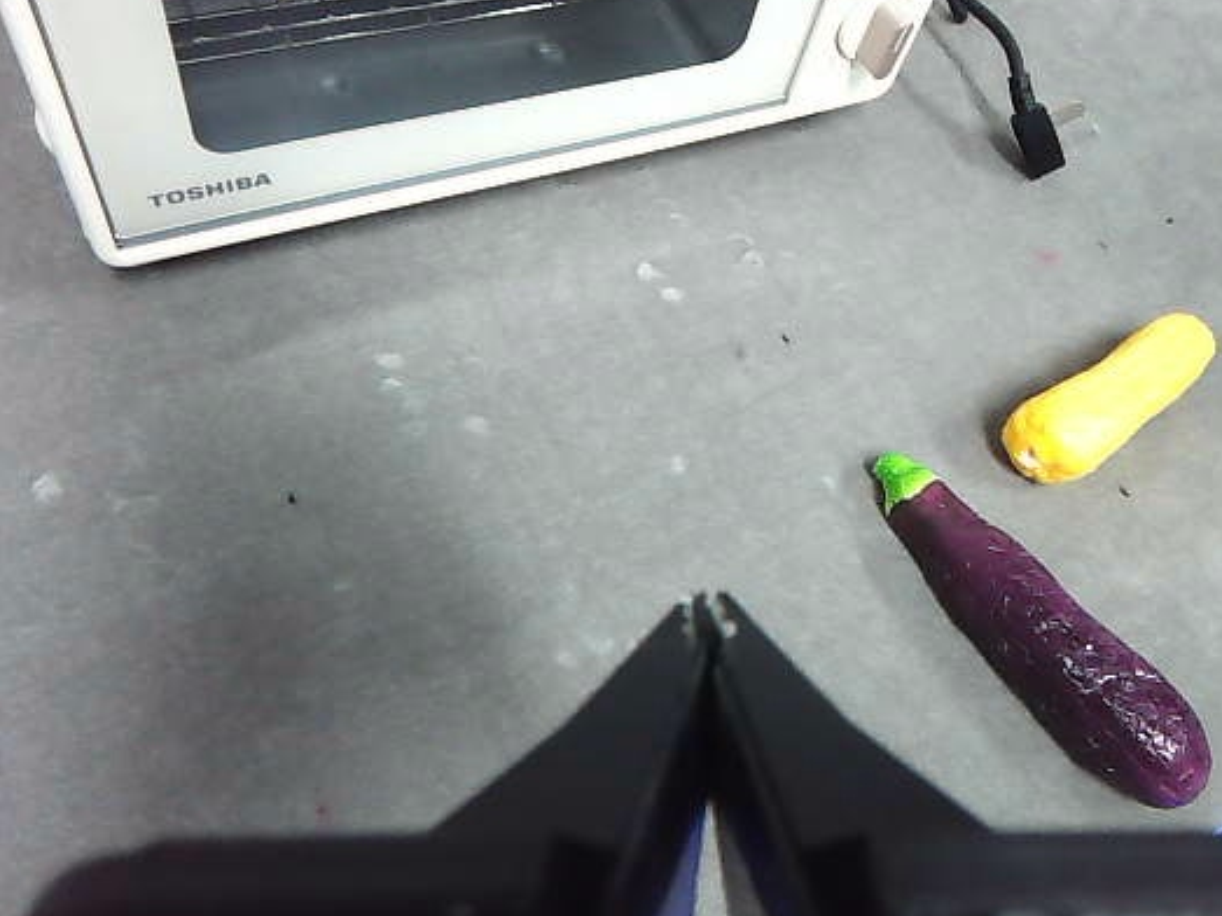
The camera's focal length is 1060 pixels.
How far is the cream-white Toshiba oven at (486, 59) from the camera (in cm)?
41.1
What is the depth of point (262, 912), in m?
0.052
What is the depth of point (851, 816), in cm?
7.9
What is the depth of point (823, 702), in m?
0.097
